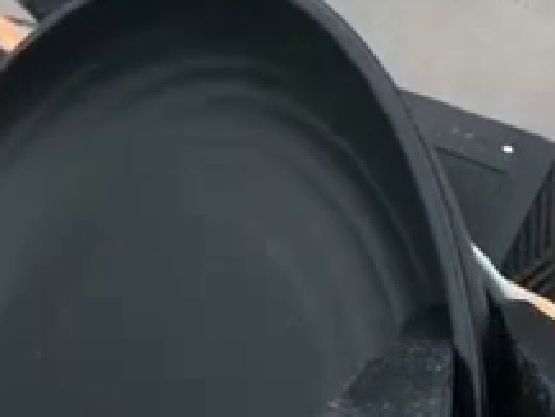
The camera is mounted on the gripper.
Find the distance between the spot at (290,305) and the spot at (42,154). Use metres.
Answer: I get 0.084 metres.
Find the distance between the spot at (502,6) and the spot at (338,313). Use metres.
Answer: I get 1.481 metres.
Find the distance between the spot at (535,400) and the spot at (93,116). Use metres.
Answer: I get 0.134 metres.
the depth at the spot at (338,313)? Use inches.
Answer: 5.5 inches.
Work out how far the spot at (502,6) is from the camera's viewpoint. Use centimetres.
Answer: The depth is 150.6 centimetres.
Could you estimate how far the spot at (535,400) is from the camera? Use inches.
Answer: The spot at (535,400) sits about 3.3 inches away.
